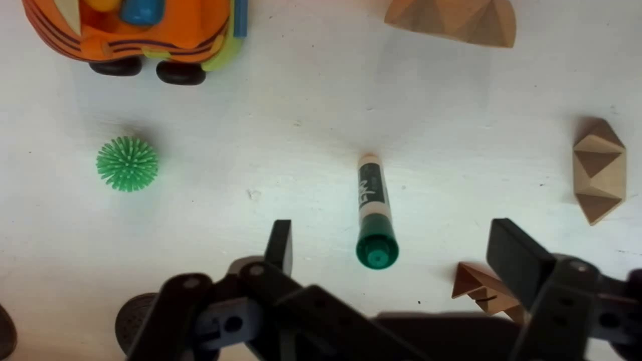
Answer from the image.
Prompt: How far is point 250,166 from where the picture was taken, in centimeters? A rough figure will do.
Response: The picture puts point 250,166 at a depth of 27 cm.

Prompt: Straight-line distance, point 307,246 to the green spiky ball at 128,164, in centimeters? A rough figure will do.
Response: A straight line from point 307,246 to the green spiky ball at 128,164 would be 14 cm long.

Prompt: Roughly how far is point 552,14 from point 216,15 in the actual scene, in centimeters? A rough figure will do.
Response: Point 552,14 and point 216,15 sit about 19 cm from each other.

Prompt: Does the gap between the lens and the green spiky ball at 128,164 exceed 10 cm? Yes or no?
Response: Yes

Prompt: Can you tell me which is farther away, point 168,139 or point 216,15?
Response: From the camera's viewpoint, the farther of point 168,139 and point 216,15 is point 168,139.

Prompt: From this vantage point, how far off is point 307,246, in centimeters? A rough figure will do.
Response: In this image, the depth of point 307,246 is roughly 29 cm.

Prompt: Report the depth value at point 180,66. Measure in centimeters. A rough figure will do.
Response: The range from the camera to point 180,66 is 22 cm.

